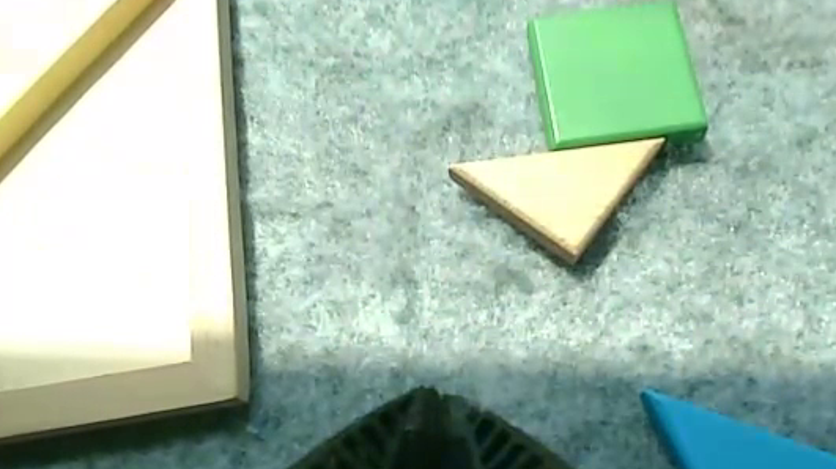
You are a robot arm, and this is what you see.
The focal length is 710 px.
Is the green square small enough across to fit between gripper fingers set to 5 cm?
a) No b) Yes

b

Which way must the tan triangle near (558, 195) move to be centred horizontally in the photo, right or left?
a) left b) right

a

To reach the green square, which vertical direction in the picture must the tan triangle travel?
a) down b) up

b

